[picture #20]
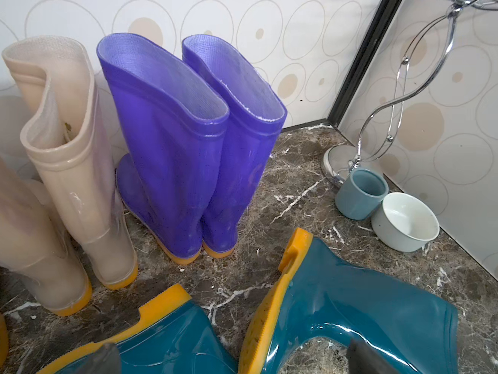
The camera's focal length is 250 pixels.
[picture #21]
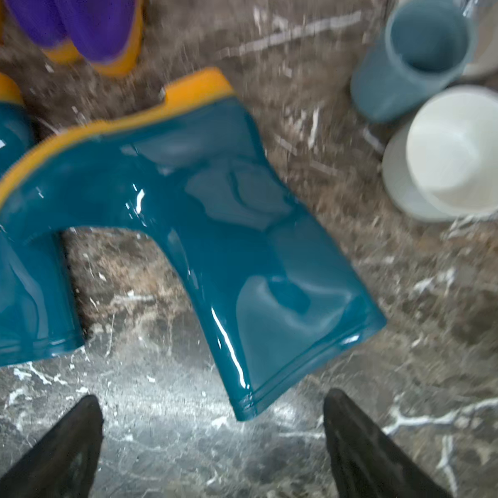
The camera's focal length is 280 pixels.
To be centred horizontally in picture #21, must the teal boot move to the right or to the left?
right

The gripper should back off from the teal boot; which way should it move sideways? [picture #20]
left

